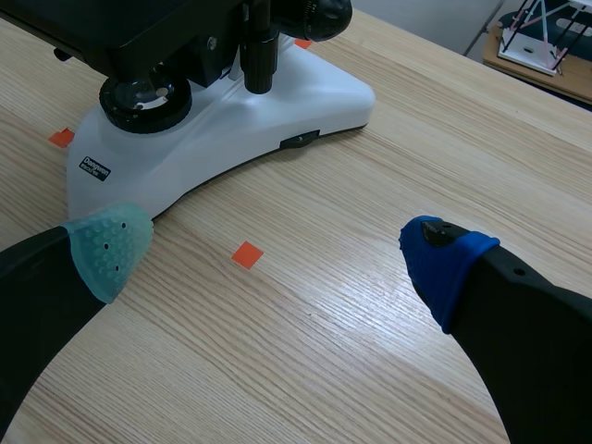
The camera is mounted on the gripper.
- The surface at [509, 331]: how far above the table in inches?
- around 8.1 inches
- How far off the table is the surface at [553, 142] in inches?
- around 0.0 inches
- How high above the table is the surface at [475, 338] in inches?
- around 7.5 inches
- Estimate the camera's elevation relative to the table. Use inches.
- around 11.1 inches
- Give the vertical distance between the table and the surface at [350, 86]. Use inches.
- around 1.9 inches
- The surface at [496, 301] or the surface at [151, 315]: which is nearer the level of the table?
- the surface at [151, 315]
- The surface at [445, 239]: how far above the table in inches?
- around 7.8 inches
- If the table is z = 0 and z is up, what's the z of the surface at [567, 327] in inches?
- around 8.7 inches
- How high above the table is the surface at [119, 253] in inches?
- around 7.1 inches
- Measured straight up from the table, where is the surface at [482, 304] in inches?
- around 7.8 inches
